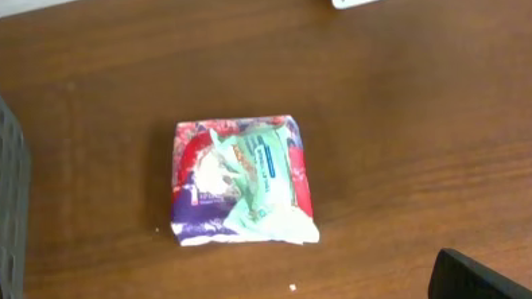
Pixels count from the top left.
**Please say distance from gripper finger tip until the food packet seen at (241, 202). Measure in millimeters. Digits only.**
302

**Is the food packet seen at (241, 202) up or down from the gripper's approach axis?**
down

